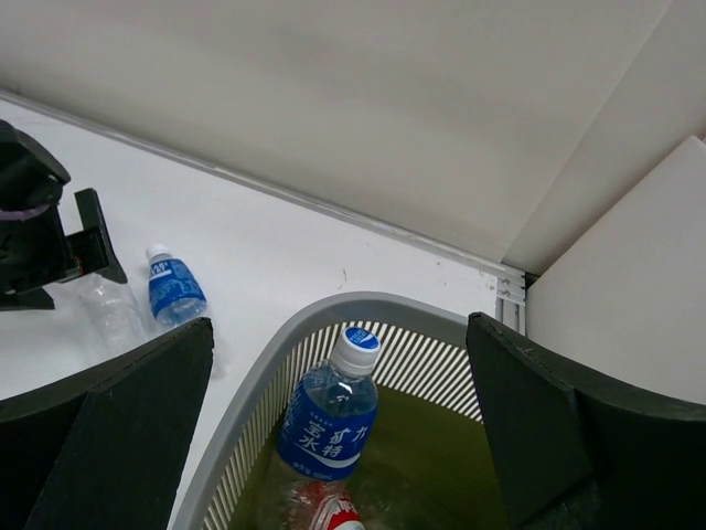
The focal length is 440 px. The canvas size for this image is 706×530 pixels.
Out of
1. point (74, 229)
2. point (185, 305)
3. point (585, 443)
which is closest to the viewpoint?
point (585, 443)

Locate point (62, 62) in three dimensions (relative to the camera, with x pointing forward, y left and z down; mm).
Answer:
(784, 533, -374)

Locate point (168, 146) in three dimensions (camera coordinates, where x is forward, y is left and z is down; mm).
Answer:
(848, 366, -238)

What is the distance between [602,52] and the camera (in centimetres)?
56.1

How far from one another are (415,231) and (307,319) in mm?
587

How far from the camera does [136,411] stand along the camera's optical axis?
9.6 cm

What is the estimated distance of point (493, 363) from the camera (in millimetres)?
120

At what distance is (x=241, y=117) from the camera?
2.521ft

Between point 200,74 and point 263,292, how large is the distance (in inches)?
15.35

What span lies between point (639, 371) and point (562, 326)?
18.1cm

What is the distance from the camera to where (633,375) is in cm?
50.4

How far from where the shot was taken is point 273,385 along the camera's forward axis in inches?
10.74

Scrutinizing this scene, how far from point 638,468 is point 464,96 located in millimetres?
661

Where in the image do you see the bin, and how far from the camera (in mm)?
[425, 370], 340 mm

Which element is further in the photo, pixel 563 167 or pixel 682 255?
pixel 563 167

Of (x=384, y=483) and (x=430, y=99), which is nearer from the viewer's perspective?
(x=384, y=483)

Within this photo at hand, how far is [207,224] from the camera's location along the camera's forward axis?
2.359 ft

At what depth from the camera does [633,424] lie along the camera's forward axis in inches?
2.36
